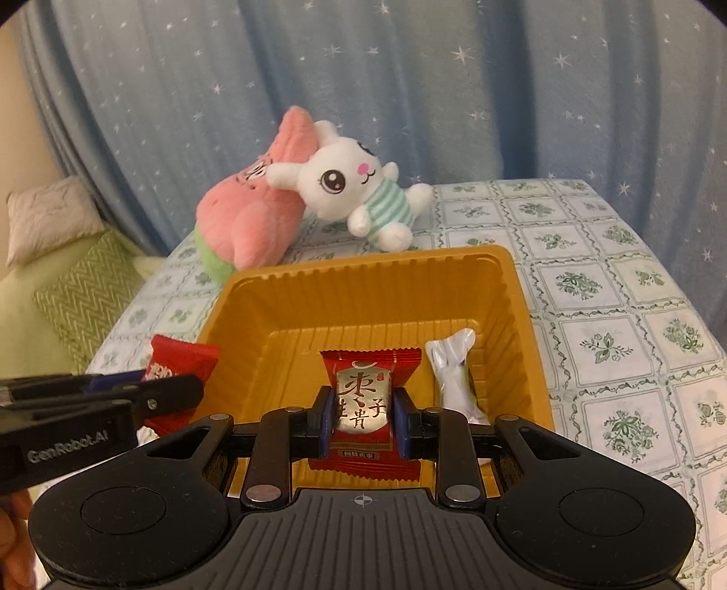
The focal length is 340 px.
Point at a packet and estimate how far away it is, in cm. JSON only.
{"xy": [362, 449], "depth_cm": 12.5}
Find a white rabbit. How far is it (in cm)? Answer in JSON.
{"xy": [341, 183], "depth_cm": 36.5}
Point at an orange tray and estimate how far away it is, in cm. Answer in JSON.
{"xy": [273, 318], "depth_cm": 34.7}
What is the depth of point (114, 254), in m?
0.98
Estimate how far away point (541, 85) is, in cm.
43.2
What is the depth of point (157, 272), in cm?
55.5
